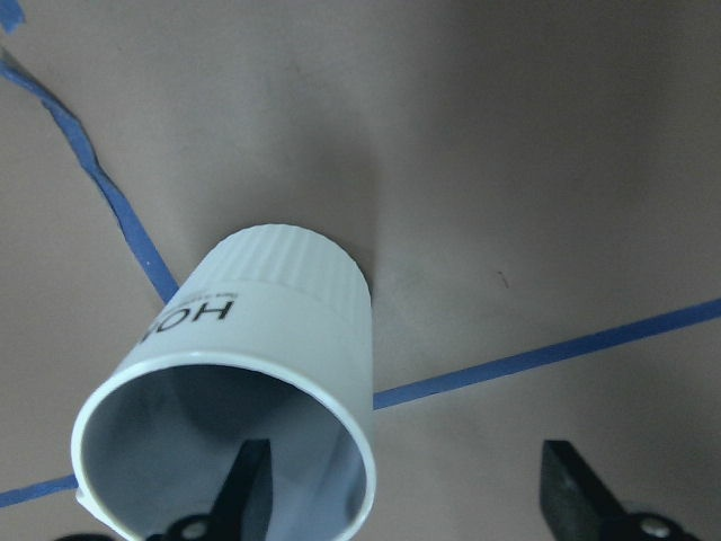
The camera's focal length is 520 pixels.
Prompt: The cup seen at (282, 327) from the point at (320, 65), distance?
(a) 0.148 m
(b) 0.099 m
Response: b

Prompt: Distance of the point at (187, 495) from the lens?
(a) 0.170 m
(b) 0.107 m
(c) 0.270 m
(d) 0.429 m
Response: a

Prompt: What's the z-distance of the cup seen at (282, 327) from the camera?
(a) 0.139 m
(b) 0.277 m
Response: a

